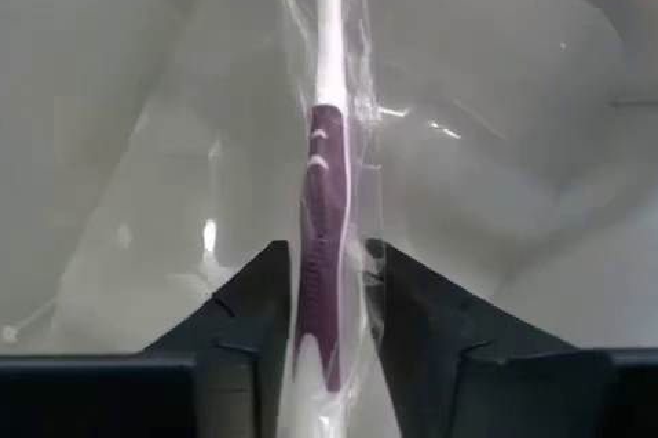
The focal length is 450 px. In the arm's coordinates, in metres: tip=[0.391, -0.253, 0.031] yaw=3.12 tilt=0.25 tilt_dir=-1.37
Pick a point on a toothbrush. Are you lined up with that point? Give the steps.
Toothbrush: pixel (325, 212)
Spot straight below the gripper: (337, 263)
Offset right in the image ≈ -0.003 m
Offset up in the image ≈ 0.015 m
Image right, in the arm's axes = (cos(yaw), sin(yaw)) = (cos(3.12), sin(3.12)) = (-1.000, 0.022)
Image up, in the arm's axes = (-sin(yaw), cos(yaw)) = (-0.022, -1.000)
Move = offset right × image right + offset up × image up = -0.003 × (-1.000, 0.022) + 0.015 × (-0.022, -1.000) = (0.003, -0.015) m
New position = tip + move = (0.391, -0.253) + (0.003, -0.015) = (0.394, -0.268) m
Length of the move = √(0.003² + (-0.015)²) = 0.015 m
Lined up (within 0.02 m)? 0.015 < 0.02, so yes
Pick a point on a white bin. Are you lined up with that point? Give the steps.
White bin: pixel (80, 128)
Spot straight below the gripper: (337, 263)
Offset right in the image ≈ -0.061 m
Offset up in the image ≈ 0.032 m
Image right, in the arm's axes = (cos(yaw), sin(yaw)) = (cos(3.12), sin(3.12)) = (-1.000, 0.022)
Image up, in the arm's axes = (-sin(yaw), cos(yaw)) = (-0.022, -1.000)
Move = offset right × image right + offset up × image up = -0.061 × (-1.000, 0.022) + 0.032 × (-0.022, -1.000) = (0.060, -0.033) m
New position = tip + move = (0.391, -0.253) + (0.060, -0.033) = (0.451, -0.286) m
Length of the move = √(0.060² + (-0.033)²) = 0.068 m
Lined up (within 0.02 m)? 0.068 ≥ 0.02, so no
